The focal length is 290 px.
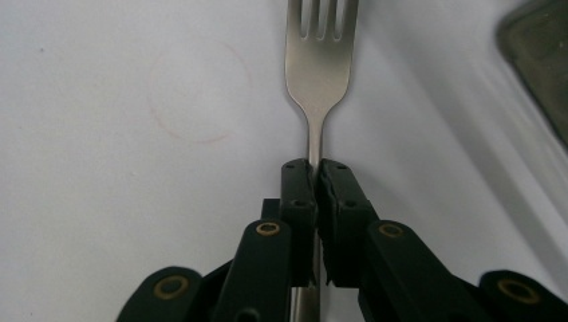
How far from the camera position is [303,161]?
0.09 m

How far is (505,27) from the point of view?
0.10 m

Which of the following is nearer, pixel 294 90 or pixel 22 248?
pixel 294 90

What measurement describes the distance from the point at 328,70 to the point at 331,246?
0.05 metres

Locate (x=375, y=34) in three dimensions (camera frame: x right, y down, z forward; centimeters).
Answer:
(3.4, -4.6, 10.6)

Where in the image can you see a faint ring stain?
(197, 91)

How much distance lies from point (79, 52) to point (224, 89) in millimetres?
56

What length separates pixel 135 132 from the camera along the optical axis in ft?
0.36

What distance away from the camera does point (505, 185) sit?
0.367 ft

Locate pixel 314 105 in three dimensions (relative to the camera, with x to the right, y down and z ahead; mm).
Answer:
(9, -17, 88)

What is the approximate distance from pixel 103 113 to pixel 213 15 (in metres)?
0.06

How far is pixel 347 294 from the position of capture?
9.8 cm

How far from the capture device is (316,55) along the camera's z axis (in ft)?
0.28

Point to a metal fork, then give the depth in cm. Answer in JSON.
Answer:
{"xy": [319, 66], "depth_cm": 8.7}

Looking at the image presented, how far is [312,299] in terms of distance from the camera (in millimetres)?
92

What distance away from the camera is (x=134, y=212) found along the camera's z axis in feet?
0.37

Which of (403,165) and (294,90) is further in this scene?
(403,165)
